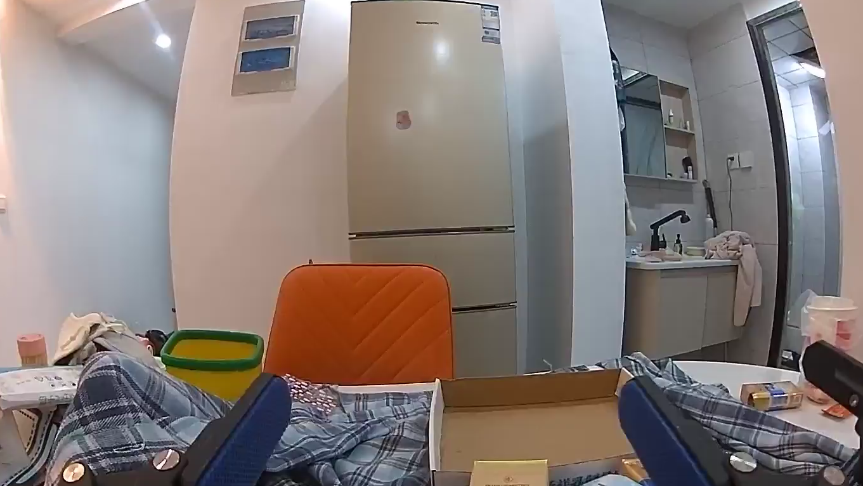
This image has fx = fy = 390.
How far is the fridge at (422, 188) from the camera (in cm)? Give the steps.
True span ≈ 50.6 cm
Edge pixels: (348, 191), (510, 185)
Apparent span = √((510 − 348)² + (191 − 185)²) = 162 px
Distance from the camera = focal length × true span / apparent span = 390 × 50.6 / 162 = 121.8 cm
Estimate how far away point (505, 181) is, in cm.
121.6
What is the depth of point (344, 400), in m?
0.486
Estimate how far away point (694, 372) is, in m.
0.523
